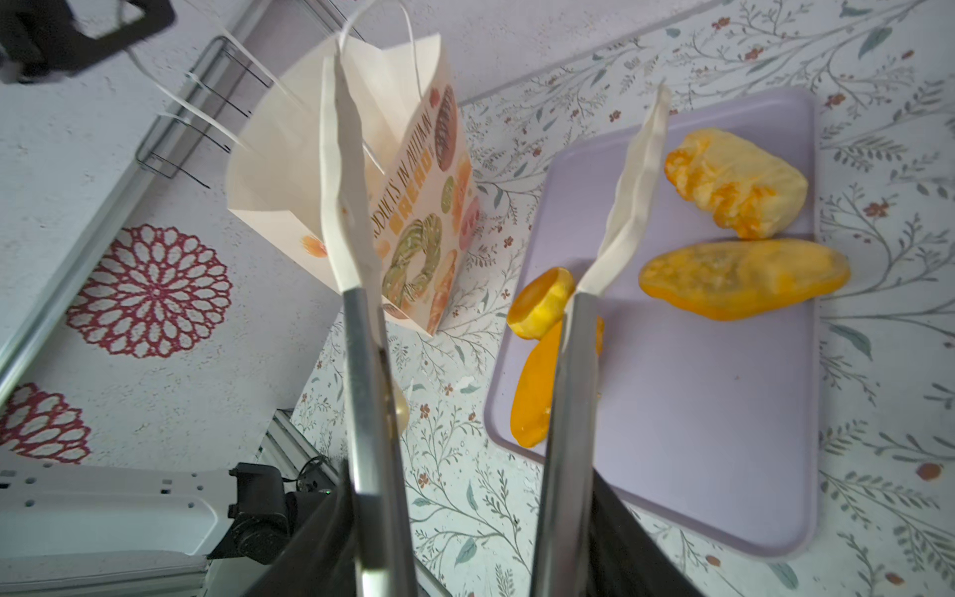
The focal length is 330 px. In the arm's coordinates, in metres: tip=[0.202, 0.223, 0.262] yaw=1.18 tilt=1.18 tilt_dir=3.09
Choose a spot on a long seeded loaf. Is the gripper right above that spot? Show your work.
Long seeded loaf: at (743, 279)
Spot straight below the gripper: (470, 480)
Error right in the picture ≈ 0.099 m
Error up in the picture ≈ 0.134 m
Picture right, in the arm's axes = (cos(yaw), sin(yaw)) = (cos(1.18), sin(1.18)) = (0.381, 0.925)
Picture up, in the arm's axes = (-sin(yaw), cos(yaw)) = (-0.925, 0.381)
Move = error right × picture right + error up × picture up = 0.099 × (0.381, 0.925) + 0.134 × (-0.925, 0.381) = (-0.086, 0.143) m
New position = tip + move = (0.202, 0.223) + (-0.086, 0.143) = (0.116, 0.366) m
Length of the move = √((-0.086)² + 0.143²) = 0.167 m
Lined up (within 0.02 m)? 0.167 ≥ 0.02, so no
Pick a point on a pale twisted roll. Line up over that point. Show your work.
Pale twisted roll: at (734, 180)
Spot straight below the gripper: (470, 480)
Error right in the picture ≈ 0.121 m
Error up in the picture ≈ 0.205 m
Picture right, in the arm's axes = (cos(yaw), sin(yaw)) = (cos(1.18), sin(1.18)) = (0.381, 0.925)
Picture up, in the arm's axes = (-sin(yaw), cos(yaw)) = (-0.925, 0.381)
Move = error right × picture right + error up × picture up = 0.121 × (0.381, 0.925) + 0.205 × (-0.925, 0.381) = (-0.144, 0.190) m
New position = tip + move = (0.202, 0.223) + (-0.144, 0.190) = (0.058, 0.413) m
Length of the move = √((-0.144)² + 0.190²) = 0.238 m
Lined up before the move (within 0.02 m)? 0.238 ≥ 0.02, so no
